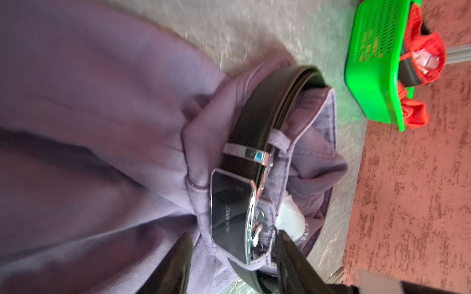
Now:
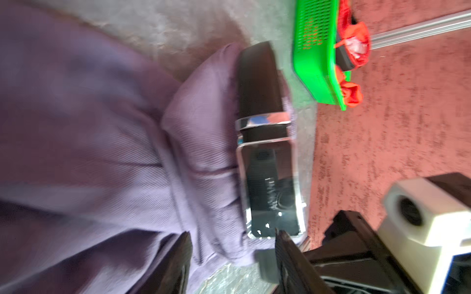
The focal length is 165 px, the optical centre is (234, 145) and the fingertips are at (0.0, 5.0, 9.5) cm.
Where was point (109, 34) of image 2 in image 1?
[189, 43]
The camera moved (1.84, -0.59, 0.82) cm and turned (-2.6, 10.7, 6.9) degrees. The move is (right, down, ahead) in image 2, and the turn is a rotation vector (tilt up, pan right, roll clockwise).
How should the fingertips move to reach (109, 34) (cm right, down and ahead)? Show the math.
Match in image 1: (189, 43)
Lens distortion: small, but non-square pixels can throw off triangulation
Depth by eye ≈ 12.4 cm
Right of the camera ≈ -9.4 cm
Down from the camera ≈ -7.9 cm
From the fingertips = (right, down, depth) − fingertips = (-9.4, -7.9, 12.4) − (0.0, 5.0, 9.5) = (-9.4, -12.9, 2.9) cm
Is that point where the fingertips would close? no
